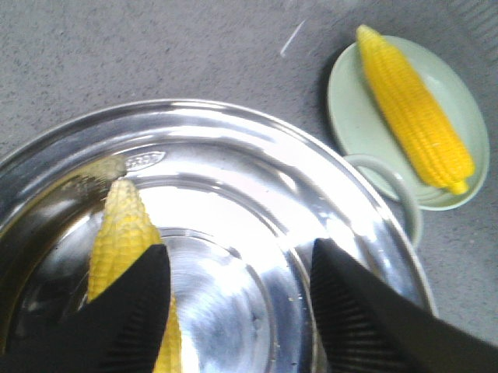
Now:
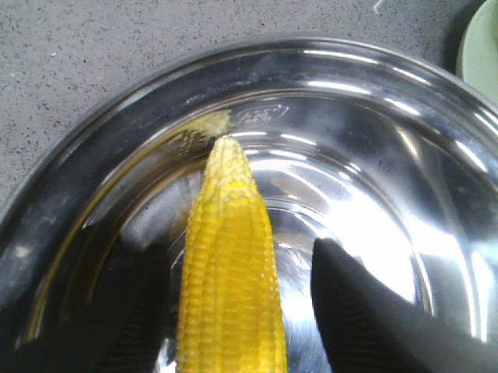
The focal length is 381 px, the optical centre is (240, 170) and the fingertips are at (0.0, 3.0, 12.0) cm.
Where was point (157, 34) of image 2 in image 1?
[64, 93]
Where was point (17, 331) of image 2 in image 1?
out of view
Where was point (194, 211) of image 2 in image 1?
[94, 245]
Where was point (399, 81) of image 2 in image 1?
[246, 128]
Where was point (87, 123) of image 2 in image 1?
out of view
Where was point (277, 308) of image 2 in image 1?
[171, 319]
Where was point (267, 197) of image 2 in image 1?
[164, 228]
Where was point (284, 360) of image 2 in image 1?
[180, 362]
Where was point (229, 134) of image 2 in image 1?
[124, 177]
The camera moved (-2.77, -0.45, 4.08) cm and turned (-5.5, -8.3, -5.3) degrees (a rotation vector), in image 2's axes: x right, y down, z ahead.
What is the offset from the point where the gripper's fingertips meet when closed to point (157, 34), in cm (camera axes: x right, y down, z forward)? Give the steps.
In image 1: (64, 93)
Lens distortion: small
With the camera's turn undone = (64, 93) rotated by (5.5, 8.3, 5.3) degrees = (133, 46)
Parallax in x = 133 - 157 = -24 px
Pixels from centre = 133 - 240 = -107 px
Depth = (focal length * move right - pixels from centre * move ahead) / parallax = (381 * (-2.77) - (-107) * 4.08) / (-24) = (-1055.37 - (-436.56)) / (-24) = -618.81 / (-24) = 25.8 cm
Right of the camera = (x - centre x) * depth / focal length = (157 - 240) * 25.8 / 381 = -5.6 cm
Down from the camera = (y - centre y) * depth / focal length = (34 - 170) * 25.8 / 381 = -9.2 cm
Offset = (right, down, depth) - fingertips = (-5.6, -9.2, 25.8) - (0.0, 3.0, 12.0) = (-5.6, -12.2, 13.8) cm
Would the fingertips close on that exact spot? no
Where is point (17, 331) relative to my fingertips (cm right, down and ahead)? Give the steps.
In image 1: out of view, so can't triangulate
Estimated depth: about 11.7 cm
Right of the camera = (x - centre x) * depth / focal length = (17 - 240) * 11.7 / 381 = -6.8 cm
Down from the camera = (y - centre y) * depth / focal length = (331 - 170) * 11.7 / 381 = 4.9 cm
Offset = (right, down, depth) - fingertips = (-6.8, 4.9, 11.7) - (0.0, 3.0, 12.0) = (-6.8, 1.9, -0.3) cm
Would the fingertips close on that exact spot? no
